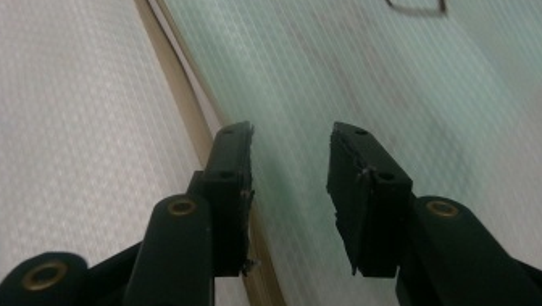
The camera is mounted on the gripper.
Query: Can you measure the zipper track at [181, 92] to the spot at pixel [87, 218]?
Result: Straight line: 6.3 centimeters.
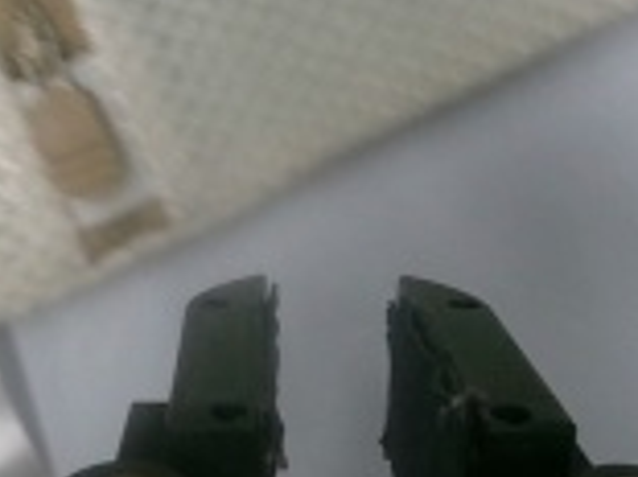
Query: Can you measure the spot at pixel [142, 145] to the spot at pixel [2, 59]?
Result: Straight line: 2.7 centimeters.
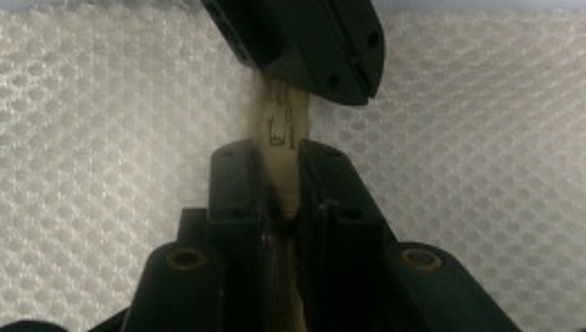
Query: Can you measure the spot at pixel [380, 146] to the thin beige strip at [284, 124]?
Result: Straight line: 3.1 centimeters.
